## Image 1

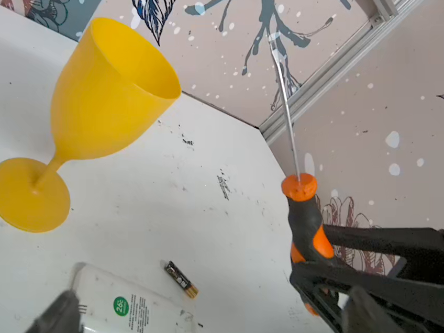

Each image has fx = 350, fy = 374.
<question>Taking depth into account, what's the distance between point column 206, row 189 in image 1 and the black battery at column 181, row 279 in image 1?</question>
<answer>~7 inches</answer>
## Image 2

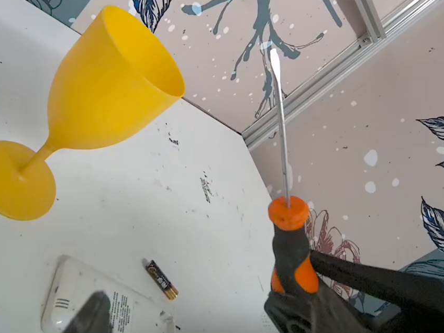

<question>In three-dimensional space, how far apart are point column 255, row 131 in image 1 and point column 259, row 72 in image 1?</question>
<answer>My estimate is 6 inches.</answer>
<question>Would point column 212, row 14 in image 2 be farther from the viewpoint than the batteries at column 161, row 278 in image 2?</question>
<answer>yes</answer>
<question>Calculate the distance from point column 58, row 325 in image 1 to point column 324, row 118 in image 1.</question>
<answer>Best guess: 35 inches.</answer>
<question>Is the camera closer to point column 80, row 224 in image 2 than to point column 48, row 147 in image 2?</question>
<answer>no</answer>
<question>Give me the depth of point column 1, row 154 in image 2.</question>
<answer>Depth: 12 inches.</answer>
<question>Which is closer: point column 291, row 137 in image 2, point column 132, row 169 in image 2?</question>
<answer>Point column 132, row 169 in image 2 is closer to the camera.</answer>
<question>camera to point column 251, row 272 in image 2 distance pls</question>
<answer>Point column 251, row 272 in image 2 sits about 23 inches away.</answer>
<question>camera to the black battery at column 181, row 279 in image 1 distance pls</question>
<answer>I'd say 16 inches.</answer>
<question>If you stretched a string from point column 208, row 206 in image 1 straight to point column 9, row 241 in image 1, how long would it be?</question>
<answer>That's roughly 11 inches.</answer>
